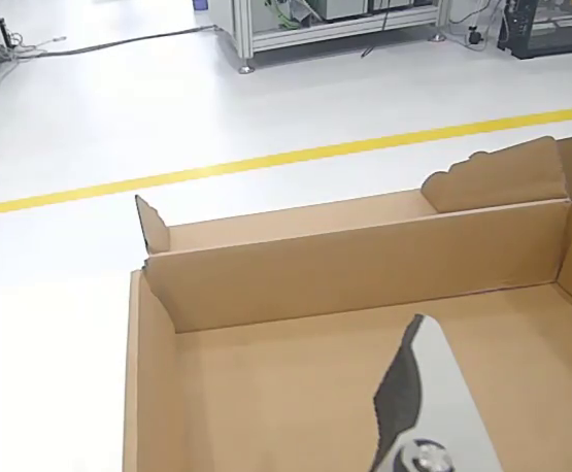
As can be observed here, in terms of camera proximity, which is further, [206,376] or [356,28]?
[356,28]

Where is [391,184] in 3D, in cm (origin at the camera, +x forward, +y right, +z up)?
(204.0, 38.0, 18.5)

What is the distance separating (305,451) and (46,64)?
3.997 metres

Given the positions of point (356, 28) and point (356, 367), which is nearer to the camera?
point (356, 367)

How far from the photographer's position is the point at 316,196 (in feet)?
6.516

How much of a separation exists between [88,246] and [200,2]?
331.4 cm

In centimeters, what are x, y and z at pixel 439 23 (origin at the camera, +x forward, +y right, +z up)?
(334.7, 87.7, 124.8)

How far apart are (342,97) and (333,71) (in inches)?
14.15

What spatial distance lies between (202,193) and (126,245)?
42.6 cm

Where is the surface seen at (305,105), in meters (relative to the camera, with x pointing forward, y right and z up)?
(2.663, 0.087, 0.649)

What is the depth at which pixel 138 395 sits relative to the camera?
247mm

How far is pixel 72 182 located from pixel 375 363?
209.5 cm

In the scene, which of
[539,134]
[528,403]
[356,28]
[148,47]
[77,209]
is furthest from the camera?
[148,47]

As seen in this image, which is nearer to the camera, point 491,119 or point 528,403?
point 528,403

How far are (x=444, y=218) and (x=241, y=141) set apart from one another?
205.6cm

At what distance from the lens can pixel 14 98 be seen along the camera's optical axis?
307.6cm

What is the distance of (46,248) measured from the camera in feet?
5.724

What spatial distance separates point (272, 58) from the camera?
3238mm

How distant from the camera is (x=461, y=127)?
2412 mm

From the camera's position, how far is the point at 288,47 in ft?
11.057

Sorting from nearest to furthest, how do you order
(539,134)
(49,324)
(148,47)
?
(49,324)
(539,134)
(148,47)

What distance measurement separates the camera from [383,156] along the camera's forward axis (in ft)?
7.281

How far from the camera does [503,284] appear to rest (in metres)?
0.419
